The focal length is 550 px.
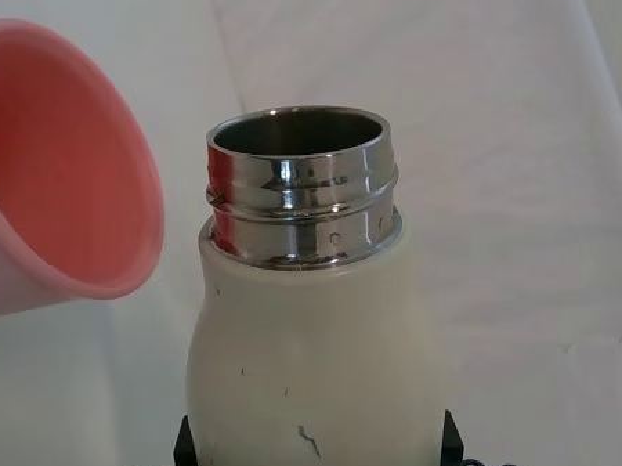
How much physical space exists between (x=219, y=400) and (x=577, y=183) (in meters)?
0.376

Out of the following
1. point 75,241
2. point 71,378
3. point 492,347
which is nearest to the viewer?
point 75,241

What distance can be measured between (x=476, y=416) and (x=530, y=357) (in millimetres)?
64

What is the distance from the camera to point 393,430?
12.5 centimetres

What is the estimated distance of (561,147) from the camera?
1.389 ft

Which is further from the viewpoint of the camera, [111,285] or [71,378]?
[71,378]

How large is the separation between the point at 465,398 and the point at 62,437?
32.9 centimetres

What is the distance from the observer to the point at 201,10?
0.488 m

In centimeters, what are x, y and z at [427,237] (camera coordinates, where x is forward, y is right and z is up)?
(45.2, 9.6, -0.4)

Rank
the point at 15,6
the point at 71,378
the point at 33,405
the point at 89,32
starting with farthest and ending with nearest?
the point at 89,32, the point at 15,6, the point at 71,378, the point at 33,405

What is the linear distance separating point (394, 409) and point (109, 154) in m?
0.105

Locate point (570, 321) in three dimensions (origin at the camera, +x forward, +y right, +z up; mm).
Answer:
(416, 197, -68)

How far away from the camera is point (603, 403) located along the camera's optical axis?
16.01 inches

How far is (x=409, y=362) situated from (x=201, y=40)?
408 millimetres

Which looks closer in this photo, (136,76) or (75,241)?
(75,241)

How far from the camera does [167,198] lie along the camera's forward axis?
1.086 feet

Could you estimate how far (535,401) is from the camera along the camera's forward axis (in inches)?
16.59

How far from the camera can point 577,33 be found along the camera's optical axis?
16.70 inches

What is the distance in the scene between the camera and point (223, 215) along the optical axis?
4.60 inches

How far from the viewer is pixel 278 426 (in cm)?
12.1

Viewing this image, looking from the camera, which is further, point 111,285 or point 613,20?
point 613,20

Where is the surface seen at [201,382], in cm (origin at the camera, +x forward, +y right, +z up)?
(13.1, -2.7, -3.6)

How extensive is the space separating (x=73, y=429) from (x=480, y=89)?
0.379 metres
